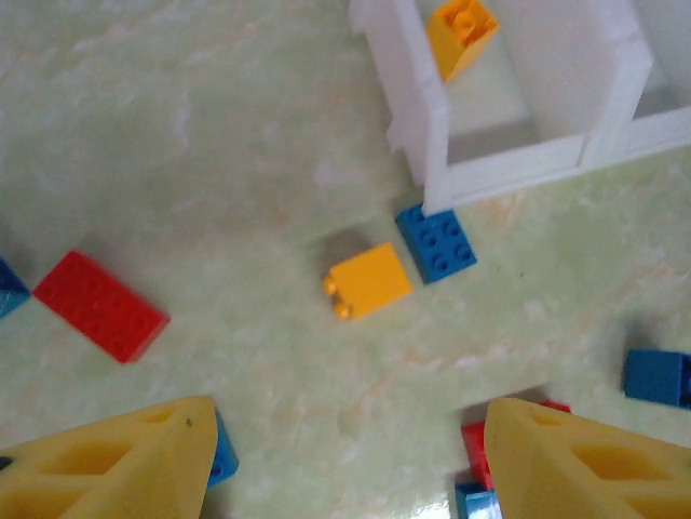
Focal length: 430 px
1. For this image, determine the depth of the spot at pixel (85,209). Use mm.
Roughly 255 millimeters
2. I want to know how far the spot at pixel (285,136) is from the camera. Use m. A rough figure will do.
Roughly 0.28 meters
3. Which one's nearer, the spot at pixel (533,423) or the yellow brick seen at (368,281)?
The spot at pixel (533,423)
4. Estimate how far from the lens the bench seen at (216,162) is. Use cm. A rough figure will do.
Roughly 27 centimeters
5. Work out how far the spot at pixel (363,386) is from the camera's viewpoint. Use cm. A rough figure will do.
Roughly 26 centimeters
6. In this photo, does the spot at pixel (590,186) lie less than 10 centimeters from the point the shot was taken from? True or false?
False
